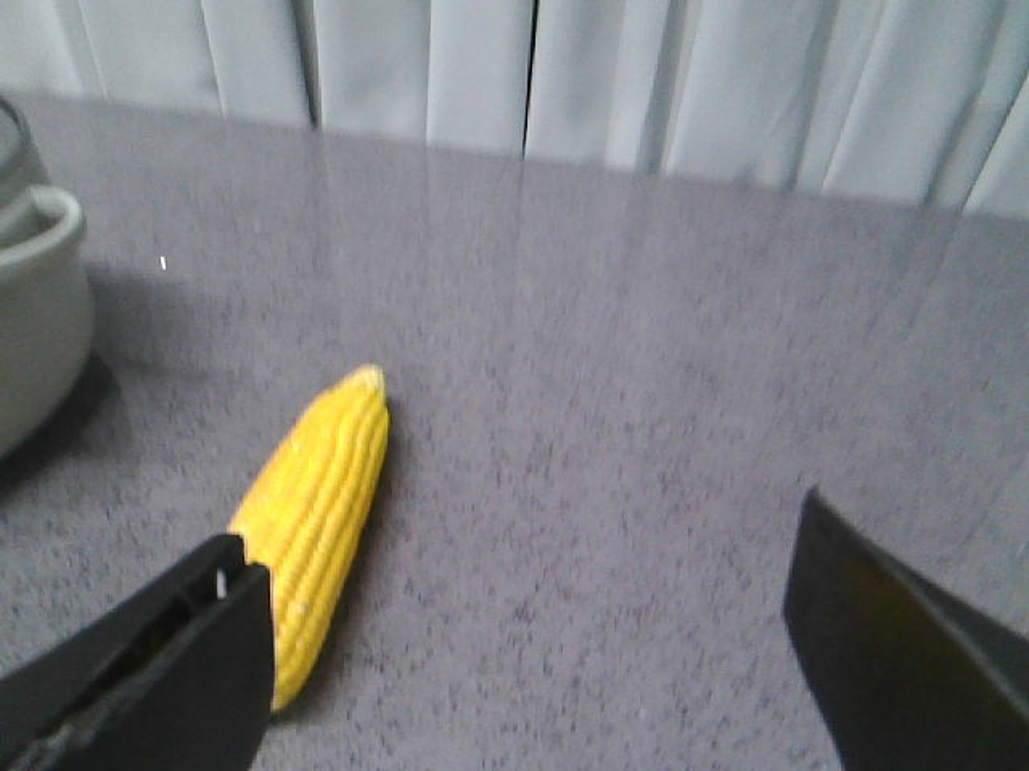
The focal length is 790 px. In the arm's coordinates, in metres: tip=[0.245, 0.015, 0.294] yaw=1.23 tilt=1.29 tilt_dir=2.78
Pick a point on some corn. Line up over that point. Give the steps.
Corn: at (322, 514)
Spot straight below the gripper: below the picture
Error right in the picture ≈ -0.072 m
Error up in the picture ≈ 0.142 m
Picture right, in the arm's axes = (cos(yaw), sin(yaw)) = (cos(1.23), sin(1.23)) = (0.334, 0.942)
Picture up, in the arm's axes = (-sin(yaw), cos(yaw)) = (-0.942, 0.334)
Move = error right × picture right + error up × picture up = -0.072 × (0.334, 0.942) + 0.142 × (-0.942, 0.334) = (-0.158, -0.020) m
New position = tip + move = (0.245, 0.015) + (-0.158, -0.020) = (0.087, -0.005) m
Length of the move = √((-0.158)² + (-0.020)²) = 0.159 m
Lined up already (within 0.02 m)? 0.159 ≥ 0.02, so no
